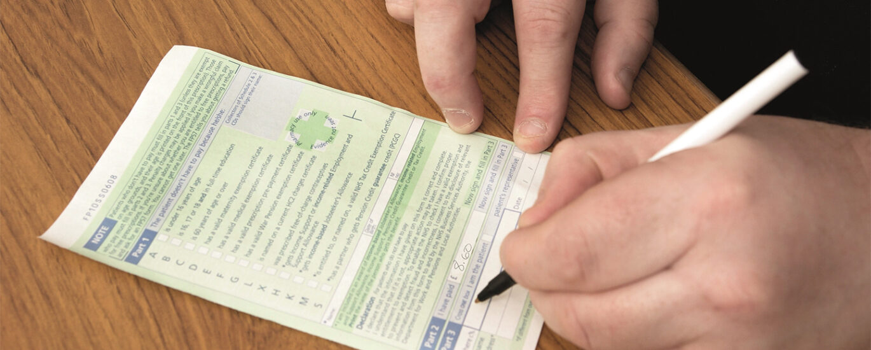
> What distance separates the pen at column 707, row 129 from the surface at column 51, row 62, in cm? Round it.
32
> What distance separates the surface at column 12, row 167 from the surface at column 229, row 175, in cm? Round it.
10
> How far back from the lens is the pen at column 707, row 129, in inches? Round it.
10
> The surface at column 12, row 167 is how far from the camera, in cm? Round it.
34
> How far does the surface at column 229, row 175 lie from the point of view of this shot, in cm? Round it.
35
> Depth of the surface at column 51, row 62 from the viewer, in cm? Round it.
37
